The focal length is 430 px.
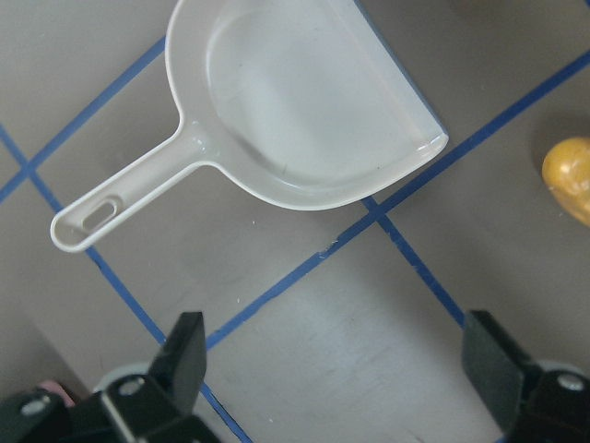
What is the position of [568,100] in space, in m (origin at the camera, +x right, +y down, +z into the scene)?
(0.218, -0.098, 0.352)

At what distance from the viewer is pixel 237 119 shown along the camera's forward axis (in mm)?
380

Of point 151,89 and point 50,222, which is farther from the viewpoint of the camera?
point 50,222

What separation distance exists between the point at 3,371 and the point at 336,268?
14.19 inches

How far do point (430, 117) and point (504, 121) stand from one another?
6.2cm

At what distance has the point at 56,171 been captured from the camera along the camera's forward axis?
1.336ft

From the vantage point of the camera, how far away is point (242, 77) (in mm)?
375

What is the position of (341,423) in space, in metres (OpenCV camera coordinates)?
(0.037, 0.193, 0.410)

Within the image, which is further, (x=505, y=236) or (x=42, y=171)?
(x=42, y=171)

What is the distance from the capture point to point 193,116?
0.367 metres

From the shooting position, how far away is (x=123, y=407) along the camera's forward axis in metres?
0.089

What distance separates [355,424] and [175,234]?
246 mm

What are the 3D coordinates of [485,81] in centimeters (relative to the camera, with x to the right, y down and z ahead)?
(15.2, -11.5, 35.7)

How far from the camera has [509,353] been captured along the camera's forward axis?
111mm

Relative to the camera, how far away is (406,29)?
359mm

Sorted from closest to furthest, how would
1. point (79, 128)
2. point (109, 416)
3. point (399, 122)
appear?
point (109, 416) → point (399, 122) → point (79, 128)

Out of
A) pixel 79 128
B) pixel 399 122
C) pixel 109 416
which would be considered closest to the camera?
pixel 109 416

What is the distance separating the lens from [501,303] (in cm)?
37.9

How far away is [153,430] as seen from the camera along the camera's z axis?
83 millimetres

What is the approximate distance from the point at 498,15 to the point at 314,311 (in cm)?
29.5

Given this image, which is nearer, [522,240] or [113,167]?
[522,240]

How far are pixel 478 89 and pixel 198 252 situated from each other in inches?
11.17

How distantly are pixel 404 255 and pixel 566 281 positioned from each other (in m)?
0.140
